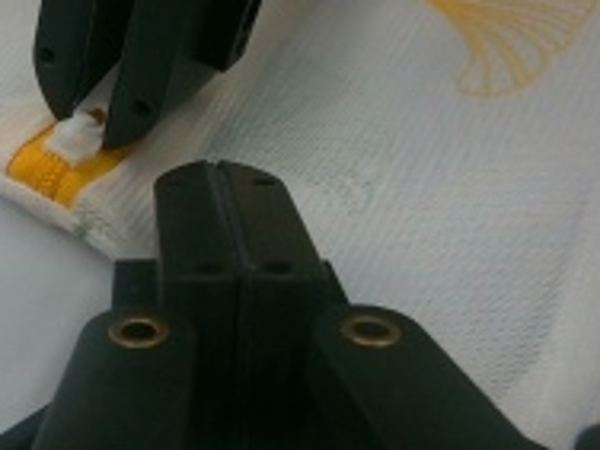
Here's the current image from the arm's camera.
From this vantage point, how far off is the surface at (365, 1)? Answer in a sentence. Looking through the camera, the surface at (365, 1) is about 14.2 centimeters away.
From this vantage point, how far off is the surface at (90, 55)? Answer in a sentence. Looking through the camera, the surface at (90, 55) is about 10.4 centimeters away.
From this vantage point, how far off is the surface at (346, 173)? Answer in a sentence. Looking through the camera, the surface at (346, 173) is about 12.2 centimeters away.
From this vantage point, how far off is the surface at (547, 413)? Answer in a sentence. Looking through the camera, the surface at (547, 413) is about 10.7 centimeters away.
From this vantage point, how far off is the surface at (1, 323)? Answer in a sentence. Looking through the camera, the surface at (1, 323) is about 10.0 centimeters away.
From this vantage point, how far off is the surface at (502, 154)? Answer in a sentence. Looking through the camera, the surface at (502, 154) is about 12.8 centimeters away.
